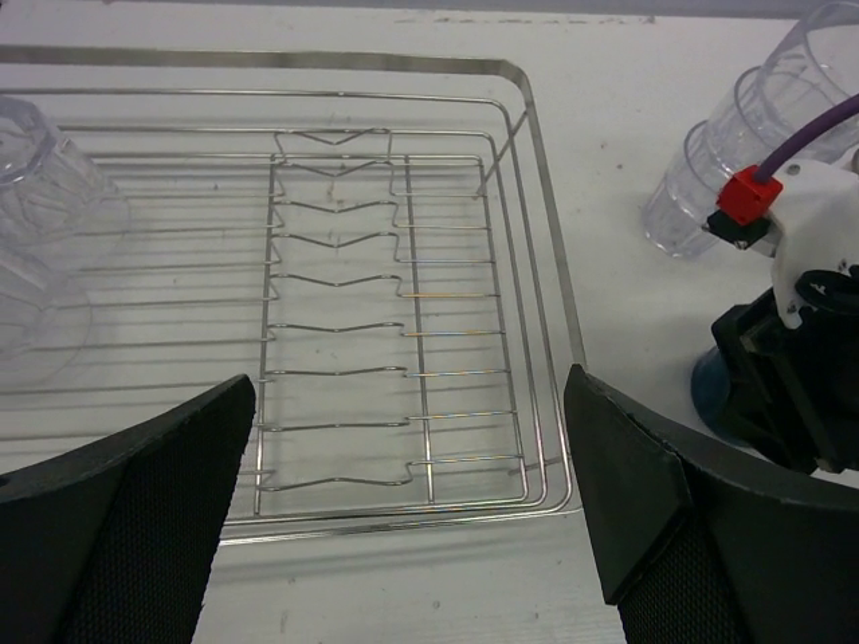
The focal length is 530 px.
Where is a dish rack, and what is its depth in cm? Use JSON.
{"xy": [344, 240], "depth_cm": 42.5}
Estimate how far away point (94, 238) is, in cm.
37.4
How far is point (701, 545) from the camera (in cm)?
7.3
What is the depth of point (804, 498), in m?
0.063
